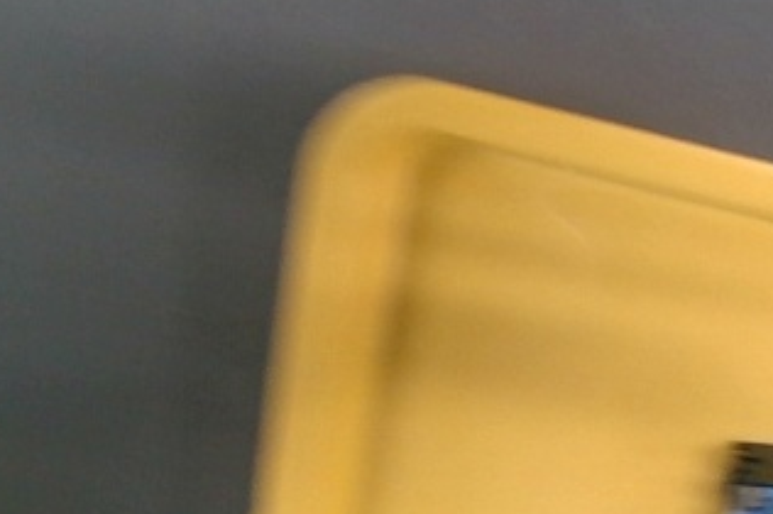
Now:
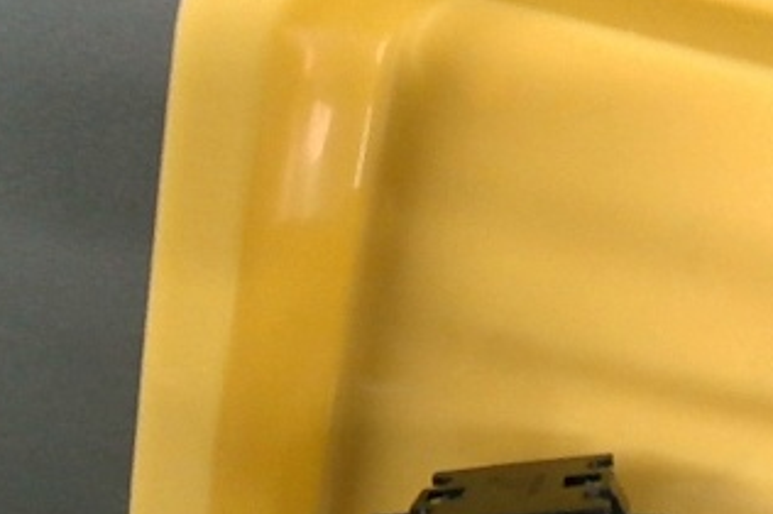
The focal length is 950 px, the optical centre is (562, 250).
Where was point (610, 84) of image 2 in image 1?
[525, 182]
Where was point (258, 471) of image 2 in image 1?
[346, 377]
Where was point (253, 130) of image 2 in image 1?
[351, 212]
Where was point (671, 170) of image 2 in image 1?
[557, 225]
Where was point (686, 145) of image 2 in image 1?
[564, 213]
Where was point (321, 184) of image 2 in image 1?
[380, 233]
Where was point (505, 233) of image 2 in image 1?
[472, 256]
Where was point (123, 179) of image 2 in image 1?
[270, 225]
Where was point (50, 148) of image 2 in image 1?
[231, 208]
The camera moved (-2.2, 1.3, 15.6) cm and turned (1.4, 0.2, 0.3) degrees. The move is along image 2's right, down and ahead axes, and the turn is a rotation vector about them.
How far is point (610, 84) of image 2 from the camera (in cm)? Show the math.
Same point in image 1: (525, 182)
Lens distortion: small
Corrected for the turn = (525, 182) rotated by (-1.4, -0.2, -0.3) degrees = (521, 205)
Parallax in y = 205 - 84 = 121 px
Pixels from centre = 205 - 250 = -45 px
Depth = (focal length × move down - pixels from centre × move ahead) / parallax = (950 × 1.3 - (-45) × 15.6) / 121 = (1235 - (-702)) / 121 = 1937 / 121 = 16.0 cm
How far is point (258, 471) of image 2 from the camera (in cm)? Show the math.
Same point in image 1: (346, 377)
Lens distortion: small
Corrected for the turn = (346, 377) rotated by (-1.4, -0.2, -0.3) degrees = (342, 402)
Parallax in x = 342 - 258 = 84 px
Pixels from centre = 342 - 562 = -220 px
Depth = (focal length × move right - pixels from centre × move ahead) / parallax = (950 × (-2.2) - (-220) × 15.6) / 84 = (-2090 - (-3432)) / 84 = 1342 / 84 = 16.0 cm
